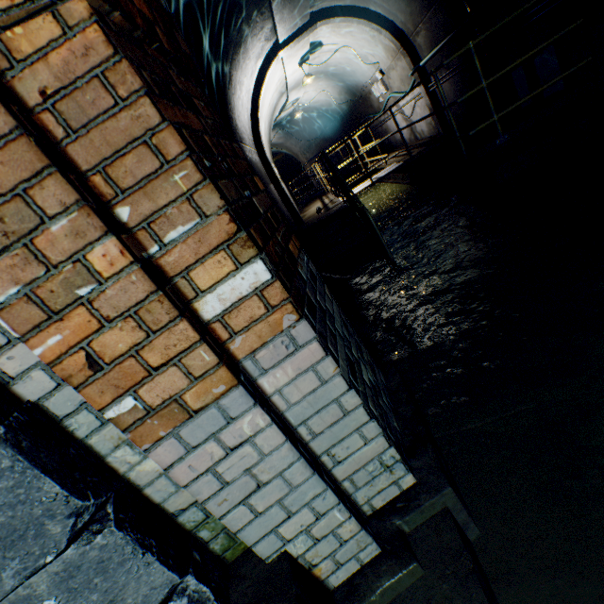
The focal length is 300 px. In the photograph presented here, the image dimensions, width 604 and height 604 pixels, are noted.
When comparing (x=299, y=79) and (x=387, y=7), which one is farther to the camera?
(x=299, y=79)

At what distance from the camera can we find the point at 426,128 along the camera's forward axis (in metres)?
8.91

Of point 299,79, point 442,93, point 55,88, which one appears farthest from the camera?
point 299,79

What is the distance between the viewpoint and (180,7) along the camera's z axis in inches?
130

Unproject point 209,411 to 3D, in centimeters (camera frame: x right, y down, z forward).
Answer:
(-30, 35, 96)

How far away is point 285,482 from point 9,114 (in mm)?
1303

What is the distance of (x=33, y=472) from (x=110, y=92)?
3.43ft

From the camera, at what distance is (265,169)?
802cm

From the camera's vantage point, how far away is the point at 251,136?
7598mm

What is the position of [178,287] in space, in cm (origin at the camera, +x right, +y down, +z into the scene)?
(-41, -5, 100)

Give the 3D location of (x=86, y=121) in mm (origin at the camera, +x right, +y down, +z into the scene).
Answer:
(-603, -506, 845)

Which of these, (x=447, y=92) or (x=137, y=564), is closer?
(x=137, y=564)

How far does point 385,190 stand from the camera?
1102cm

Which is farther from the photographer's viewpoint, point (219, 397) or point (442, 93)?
point (442, 93)

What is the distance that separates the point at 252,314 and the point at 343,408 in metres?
0.56

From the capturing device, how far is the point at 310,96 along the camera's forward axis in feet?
43.2

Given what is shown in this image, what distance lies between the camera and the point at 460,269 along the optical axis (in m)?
3.91

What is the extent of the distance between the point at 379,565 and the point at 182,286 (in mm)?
1362

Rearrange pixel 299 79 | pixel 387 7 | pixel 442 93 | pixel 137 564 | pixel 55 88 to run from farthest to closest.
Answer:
1. pixel 299 79
2. pixel 387 7
3. pixel 442 93
4. pixel 137 564
5. pixel 55 88

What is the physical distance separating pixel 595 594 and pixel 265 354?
5.15 ft

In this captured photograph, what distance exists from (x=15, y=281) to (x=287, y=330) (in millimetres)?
774

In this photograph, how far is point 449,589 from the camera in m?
1.13

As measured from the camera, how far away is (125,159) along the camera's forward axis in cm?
89
